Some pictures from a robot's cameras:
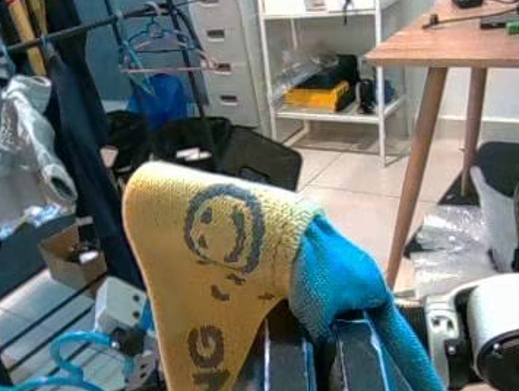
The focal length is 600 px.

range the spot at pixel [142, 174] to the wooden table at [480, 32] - 137.8 cm
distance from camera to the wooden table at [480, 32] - 135.4 cm
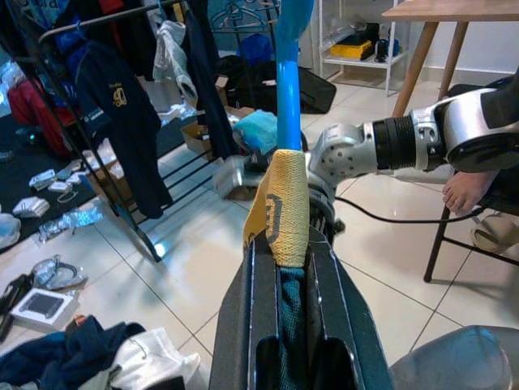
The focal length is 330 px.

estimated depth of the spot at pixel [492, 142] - 28.9 cm
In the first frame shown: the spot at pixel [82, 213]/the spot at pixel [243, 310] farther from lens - the spot at pixel [82, 213]
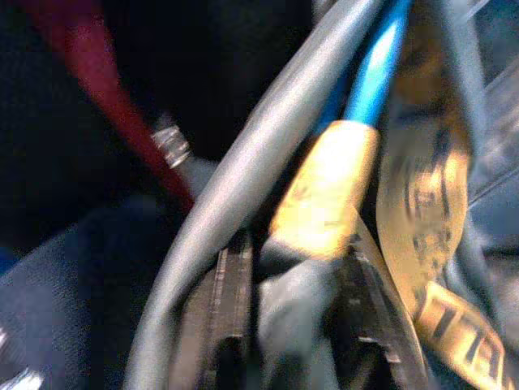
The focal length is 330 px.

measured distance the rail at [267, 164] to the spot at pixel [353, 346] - 4.1 cm
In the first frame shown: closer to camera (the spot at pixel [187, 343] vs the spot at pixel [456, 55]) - the spot at pixel [187, 343]
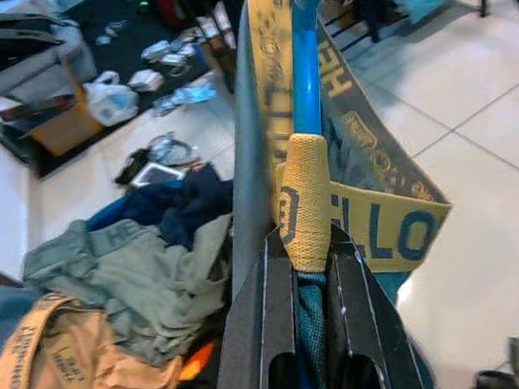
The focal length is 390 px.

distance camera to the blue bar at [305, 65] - 10.6 cm
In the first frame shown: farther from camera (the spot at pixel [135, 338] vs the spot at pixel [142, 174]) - the spot at pixel [135, 338]
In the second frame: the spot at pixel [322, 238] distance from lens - 9.1 cm
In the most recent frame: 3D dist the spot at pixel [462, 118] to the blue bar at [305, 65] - 131.0 cm
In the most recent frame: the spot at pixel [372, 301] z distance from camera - 7.3 cm
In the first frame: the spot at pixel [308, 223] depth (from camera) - 9.8 cm
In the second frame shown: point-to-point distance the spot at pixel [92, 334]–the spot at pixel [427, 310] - 99.5 cm
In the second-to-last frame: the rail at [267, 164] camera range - 7.5 cm
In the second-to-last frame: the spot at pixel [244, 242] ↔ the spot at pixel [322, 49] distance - 4.9 cm
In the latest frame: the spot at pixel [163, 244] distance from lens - 45.9 cm
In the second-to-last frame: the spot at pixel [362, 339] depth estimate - 6.1 cm
